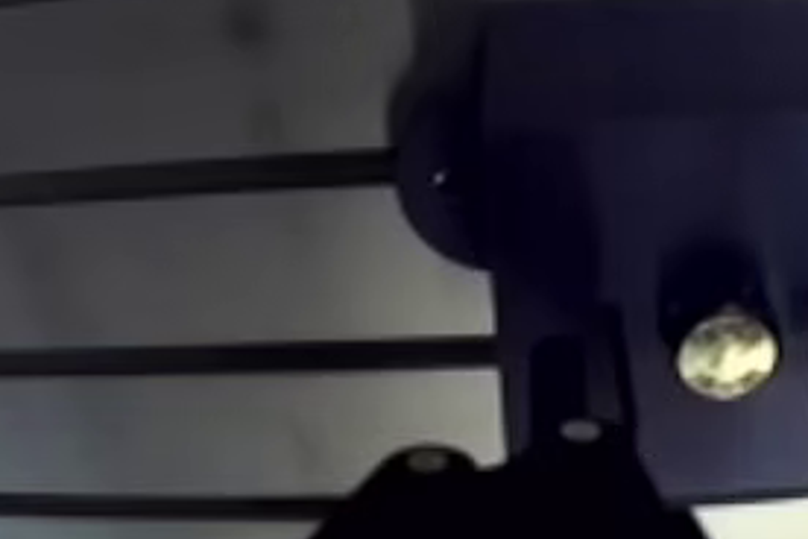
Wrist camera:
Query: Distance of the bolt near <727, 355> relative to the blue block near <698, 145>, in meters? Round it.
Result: 0.03 meters.
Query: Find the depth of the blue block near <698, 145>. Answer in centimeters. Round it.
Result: 17 centimeters.
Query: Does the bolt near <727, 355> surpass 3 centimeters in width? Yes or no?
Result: No.
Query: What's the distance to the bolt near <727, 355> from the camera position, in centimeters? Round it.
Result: 18 centimeters.
